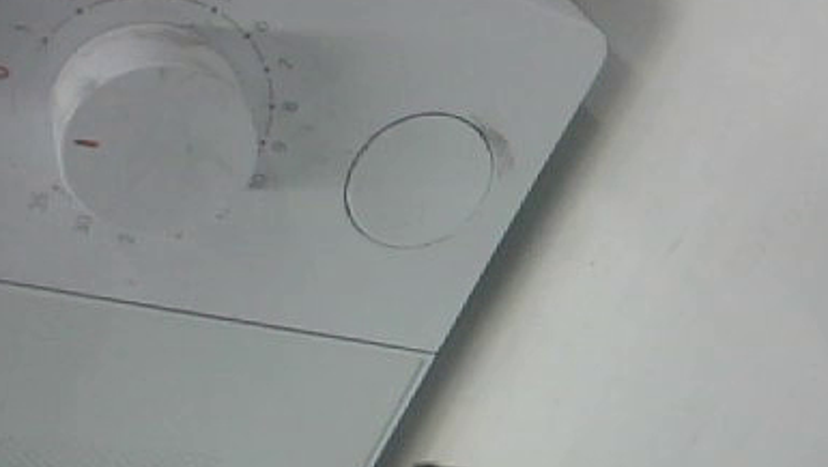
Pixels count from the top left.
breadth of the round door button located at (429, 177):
3 cm
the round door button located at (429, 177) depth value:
24 cm
